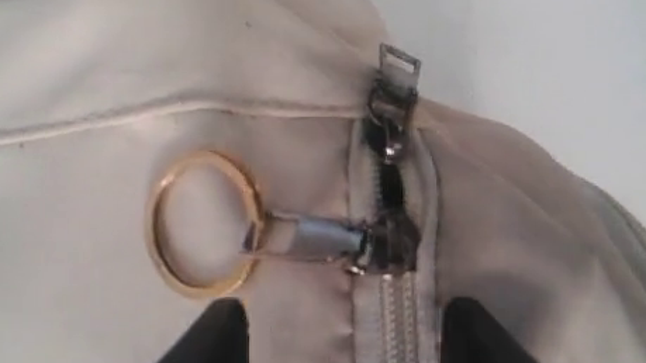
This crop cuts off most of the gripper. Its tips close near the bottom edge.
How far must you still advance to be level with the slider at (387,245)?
Roughly 0.8 in.
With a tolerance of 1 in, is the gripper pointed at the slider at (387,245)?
Yes.
